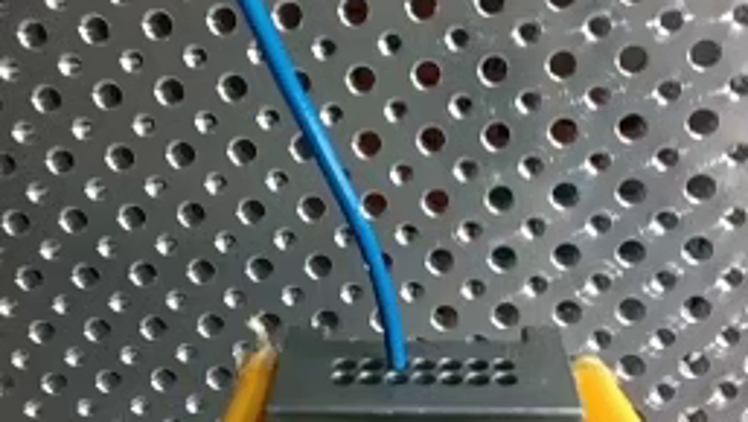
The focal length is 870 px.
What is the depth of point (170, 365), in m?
0.31
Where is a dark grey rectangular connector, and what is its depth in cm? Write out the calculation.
Position in the image: (472, 414)
Edge pixels: (269, 401), (577, 401)
Apparent span = 577 - 269 = 308 px
True span ≈ 4.0 cm
Distance = focal length · true span / apparent span = 870 · 4.0 / 308 = 11.3 cm
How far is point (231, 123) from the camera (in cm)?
27.4
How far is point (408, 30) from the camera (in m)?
0.26
